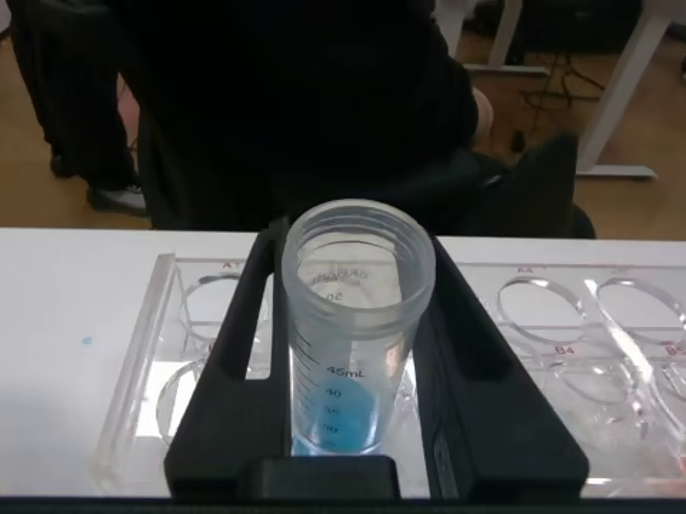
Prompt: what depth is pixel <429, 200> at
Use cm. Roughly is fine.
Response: 45

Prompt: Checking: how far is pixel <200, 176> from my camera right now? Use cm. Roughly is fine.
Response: 43

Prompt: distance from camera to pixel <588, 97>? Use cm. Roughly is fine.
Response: 230

